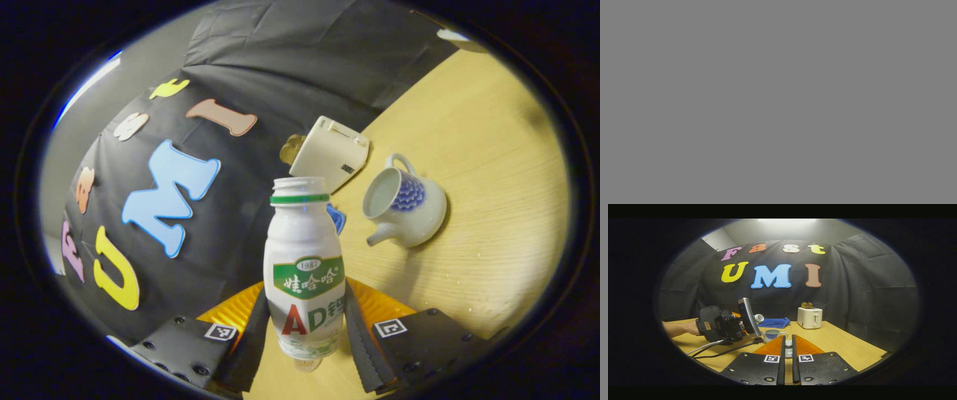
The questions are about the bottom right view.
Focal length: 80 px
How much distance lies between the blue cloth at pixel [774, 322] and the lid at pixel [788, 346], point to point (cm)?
50.1 centimeters
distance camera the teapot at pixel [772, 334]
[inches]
12.7 inches
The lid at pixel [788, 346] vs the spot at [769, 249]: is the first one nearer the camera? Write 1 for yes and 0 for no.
1
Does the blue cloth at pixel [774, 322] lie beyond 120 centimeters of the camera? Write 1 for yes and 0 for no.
0
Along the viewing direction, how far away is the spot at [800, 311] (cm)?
64.5 centimeters
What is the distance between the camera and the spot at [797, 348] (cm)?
9.7 centimeters
